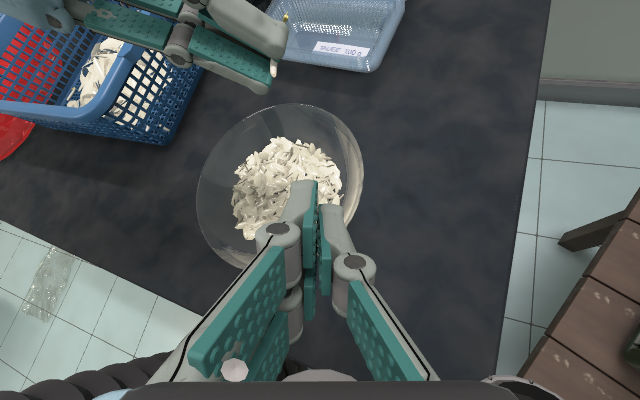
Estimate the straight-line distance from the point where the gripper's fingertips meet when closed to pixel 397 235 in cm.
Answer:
16.0

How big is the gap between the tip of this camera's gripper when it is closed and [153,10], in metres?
0.160

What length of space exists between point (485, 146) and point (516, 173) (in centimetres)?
3.8

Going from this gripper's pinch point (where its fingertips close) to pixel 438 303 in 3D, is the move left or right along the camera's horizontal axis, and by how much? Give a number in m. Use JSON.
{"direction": "right", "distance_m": 0.106}

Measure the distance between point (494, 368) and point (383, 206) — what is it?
0.527ft

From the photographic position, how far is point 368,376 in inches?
9.44

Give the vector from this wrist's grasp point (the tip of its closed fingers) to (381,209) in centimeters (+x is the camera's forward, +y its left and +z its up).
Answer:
(15.1, -6.5, 0.7)

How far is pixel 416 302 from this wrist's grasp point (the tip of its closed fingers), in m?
0.164

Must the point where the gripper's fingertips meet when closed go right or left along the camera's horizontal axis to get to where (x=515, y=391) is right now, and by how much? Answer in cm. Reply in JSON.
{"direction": "right", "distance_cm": 3.2}

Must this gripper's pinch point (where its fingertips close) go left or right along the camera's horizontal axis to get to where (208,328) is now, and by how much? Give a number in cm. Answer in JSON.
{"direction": "left", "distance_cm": 2.1}

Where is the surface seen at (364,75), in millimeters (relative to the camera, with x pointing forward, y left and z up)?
(343, -56, 156)

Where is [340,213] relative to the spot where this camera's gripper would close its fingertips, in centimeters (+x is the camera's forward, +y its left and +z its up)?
(0.1, -1.1, 1.0)

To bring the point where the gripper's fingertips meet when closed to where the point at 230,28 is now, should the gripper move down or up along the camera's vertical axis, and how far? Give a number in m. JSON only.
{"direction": "up", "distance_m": 0.109}

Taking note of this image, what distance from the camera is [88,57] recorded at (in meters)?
0.534

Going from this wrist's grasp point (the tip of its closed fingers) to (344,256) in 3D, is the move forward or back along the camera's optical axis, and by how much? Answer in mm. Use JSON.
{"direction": "back", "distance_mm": 34}

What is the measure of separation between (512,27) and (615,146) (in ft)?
3.132

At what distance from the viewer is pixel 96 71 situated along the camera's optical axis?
0.440 meters

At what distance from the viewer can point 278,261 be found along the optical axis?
3.11 inches

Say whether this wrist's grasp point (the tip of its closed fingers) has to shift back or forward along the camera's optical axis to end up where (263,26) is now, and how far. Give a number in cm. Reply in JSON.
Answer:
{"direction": "forward", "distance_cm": 2.1}

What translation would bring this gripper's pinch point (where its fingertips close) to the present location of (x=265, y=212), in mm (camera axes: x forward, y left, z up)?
(172, 59, 3)
